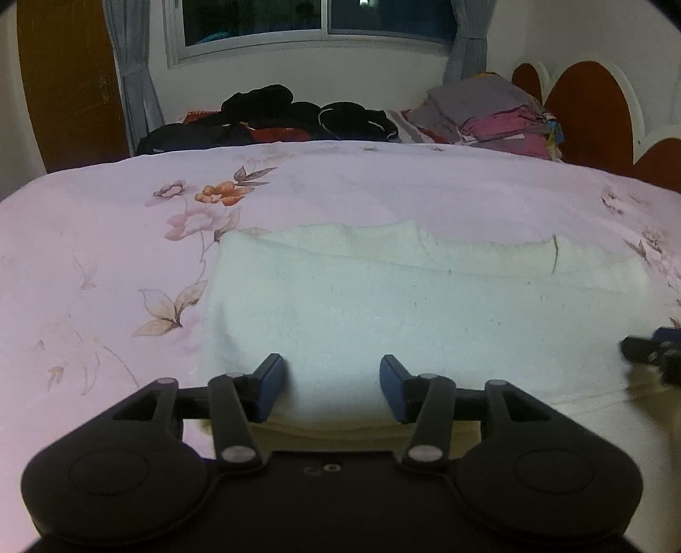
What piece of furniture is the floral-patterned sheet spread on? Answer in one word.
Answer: Bed
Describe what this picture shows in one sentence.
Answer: A black two-fingered gripper is in front of a folded white garment on a pink floral sheet, with piles of clothes and a curtained window in the background.
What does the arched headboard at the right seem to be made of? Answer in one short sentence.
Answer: It seems to be made of wood.
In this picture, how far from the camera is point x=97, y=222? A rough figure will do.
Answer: Approximately 10in.
